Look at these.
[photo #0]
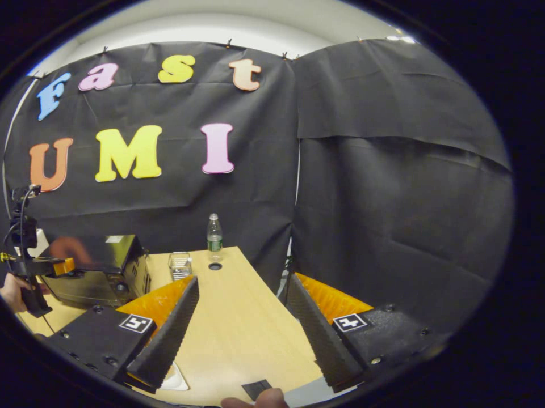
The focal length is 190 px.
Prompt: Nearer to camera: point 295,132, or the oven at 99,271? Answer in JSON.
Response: {"result": "oven at 99,271"}

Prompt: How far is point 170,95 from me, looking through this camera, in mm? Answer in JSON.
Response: {"result_mm": 682}

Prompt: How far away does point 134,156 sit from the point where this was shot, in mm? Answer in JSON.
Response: {"result_mm": 677}

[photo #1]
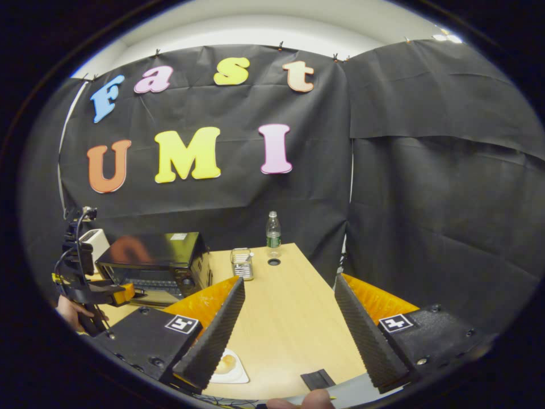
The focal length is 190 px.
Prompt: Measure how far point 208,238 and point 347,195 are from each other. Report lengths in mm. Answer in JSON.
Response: {"result_mm": 881}

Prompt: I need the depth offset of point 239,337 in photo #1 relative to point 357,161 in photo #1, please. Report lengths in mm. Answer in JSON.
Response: {"result_mm": -626}

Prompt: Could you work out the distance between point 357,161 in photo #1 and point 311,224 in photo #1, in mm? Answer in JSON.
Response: {"result_mm": 520}

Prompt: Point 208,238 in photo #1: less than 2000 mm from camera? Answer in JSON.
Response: {"result": true}

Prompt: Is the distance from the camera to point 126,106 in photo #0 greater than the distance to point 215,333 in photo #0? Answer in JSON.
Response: {"result": true}

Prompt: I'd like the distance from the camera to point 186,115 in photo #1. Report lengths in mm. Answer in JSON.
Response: {"result_mm": 794}

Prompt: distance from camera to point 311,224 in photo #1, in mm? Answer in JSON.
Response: {"result_mm": 1088}

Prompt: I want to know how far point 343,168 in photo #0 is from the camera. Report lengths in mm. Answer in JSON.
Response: {"result_mm": 792}

